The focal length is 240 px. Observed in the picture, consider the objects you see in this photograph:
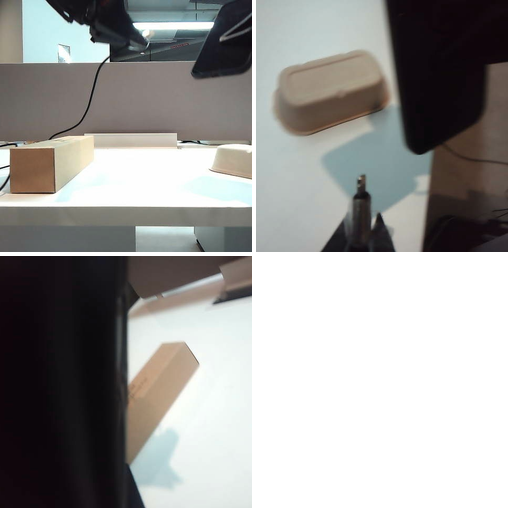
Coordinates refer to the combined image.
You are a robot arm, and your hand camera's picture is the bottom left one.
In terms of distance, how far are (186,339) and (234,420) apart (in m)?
0.30

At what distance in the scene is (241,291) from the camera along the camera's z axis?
0.60m

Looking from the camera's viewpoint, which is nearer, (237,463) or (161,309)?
(237,463)

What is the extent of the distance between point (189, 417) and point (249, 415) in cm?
9.7

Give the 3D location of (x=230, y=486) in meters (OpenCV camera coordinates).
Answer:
(0.127, 0.127, 0.288)

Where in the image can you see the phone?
(42,382)

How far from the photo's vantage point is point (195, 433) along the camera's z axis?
1.239 ft

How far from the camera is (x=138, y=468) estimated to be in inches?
15.75

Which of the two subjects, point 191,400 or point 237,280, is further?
point 237,280

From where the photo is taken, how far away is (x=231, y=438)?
0.33m

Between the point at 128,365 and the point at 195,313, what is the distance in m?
0.24

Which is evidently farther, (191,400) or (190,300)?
(190,300)

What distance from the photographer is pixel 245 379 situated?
39.1cm

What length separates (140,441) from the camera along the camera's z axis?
1.389 feet

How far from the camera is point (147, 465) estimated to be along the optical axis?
0.39 m

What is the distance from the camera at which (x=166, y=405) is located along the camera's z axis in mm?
451

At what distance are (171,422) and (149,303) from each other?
714 millimetres

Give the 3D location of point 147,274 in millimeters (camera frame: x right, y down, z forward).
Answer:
(81, -397, 883)
